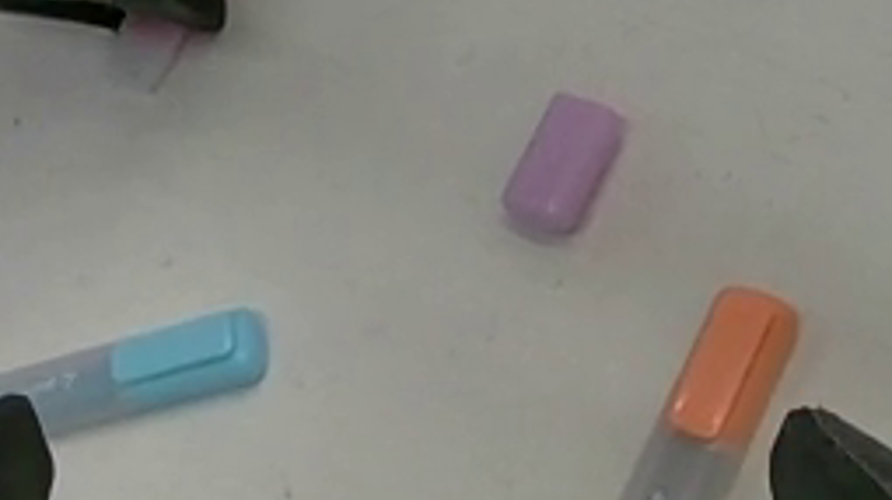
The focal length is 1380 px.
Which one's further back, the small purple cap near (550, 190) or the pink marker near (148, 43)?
The pink marker.
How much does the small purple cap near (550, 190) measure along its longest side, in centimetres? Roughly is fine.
4cm.
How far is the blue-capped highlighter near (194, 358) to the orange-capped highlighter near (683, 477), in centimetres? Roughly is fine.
15cm.
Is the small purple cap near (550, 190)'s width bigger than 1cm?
Yes.
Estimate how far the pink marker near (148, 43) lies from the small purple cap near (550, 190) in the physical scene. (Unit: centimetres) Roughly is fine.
18cm.
